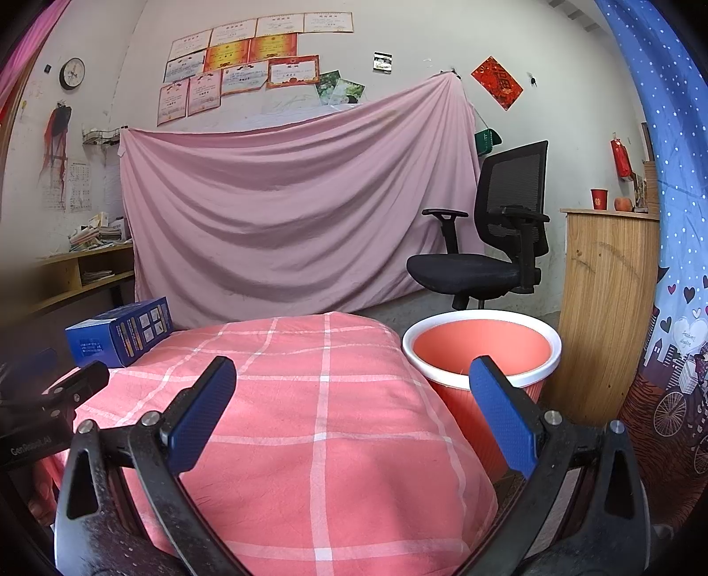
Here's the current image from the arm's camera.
I need to know which of the spot at pixel (529, 296) and the spot at pixel (491, 376) is farther from the camera.
the spot at pixel (529, 296)
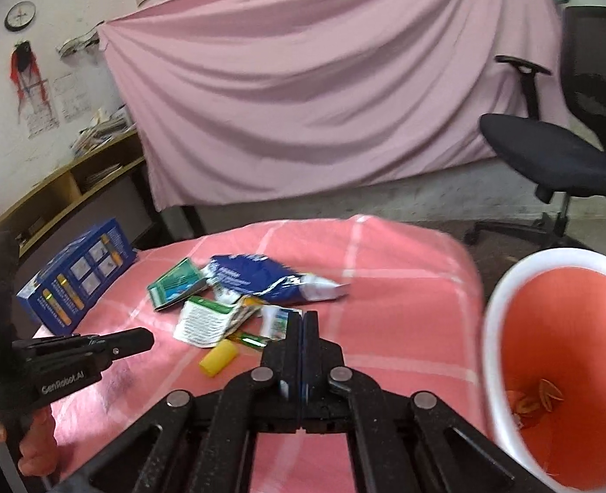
I need to know which of the spot at pixel (389, 40) and the spot at pixel (522, 242) is farther from the camera.
the spot at pixel (522, 242)
